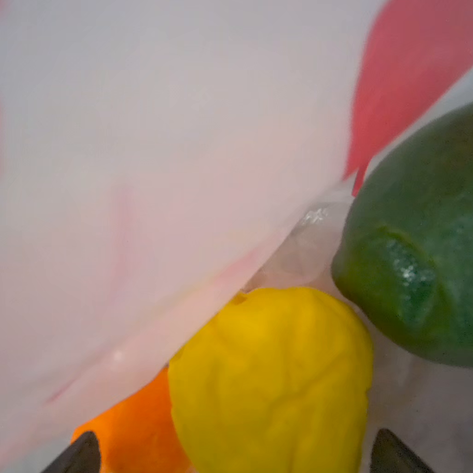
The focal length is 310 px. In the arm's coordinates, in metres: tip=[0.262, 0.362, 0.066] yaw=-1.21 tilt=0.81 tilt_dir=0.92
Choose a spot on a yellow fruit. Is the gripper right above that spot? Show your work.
Yellow fruit: pixel (270, 407)
Spot straight below the gripper: (233, 446)
Gap right in the picture ≈ 0.015 m
Gap up in the picture ≈ 0.012 m
Picture right, in the arm's axes = (cos(yaw), sin(yaw)) = (cos(-1.21), sin(-1.21)) = (0.353, -0.936)
Picture up, in the arm's axes = (-sin(yaw), cos(yaw)) = (0.936, 0.353)
Move = gap right · picture right + gap up · picture up = 0.015 · (0.353, -0.936) + 0.012 · (0.936, 0.353) = (0.017, -0.010) m
Goal = tip + move = (0.262, 0.362) + (0.017, -0.010) = (0.279, 0.352) m
Distance to move = √(0.017² + (-0.010)²) = 0.01972 m
Lined up (within 0.02 m)? 0.01972 < 0.02, so yes
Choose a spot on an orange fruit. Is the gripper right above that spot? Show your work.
Orange fruit: pixel (136, 470)
Spot straight below the gripper: (233, 446)
Gap right in the picture ≈ -0.038 m
Gap up in the picture ≈ -0.012 m
Picture right, in the arm's axes = (cos(yaw), sin(yaw)) = (cos(-1.21), sin(-1.21)) = (0.353, -0.936)
Picture up, in the arm's axes = (-sin(yaw), cos(yaw)) = (0.936, 0.353)
Move = gap right · picture right + gap up · picture up = -0.038 · (0.353, -0.936) + (-0.012) · (0.936, 0.353) = (-0.025, 0.031) m
Goal = tip + move = (0.262, 0.362) + (-0.025, 0.031) = (0.237, 0.393) m
Distance to move = √((-0.025)² + 0.031²) = 0.040 m
Lined up (within 0.02 m)? 0.040 ≥ 0.02, so no
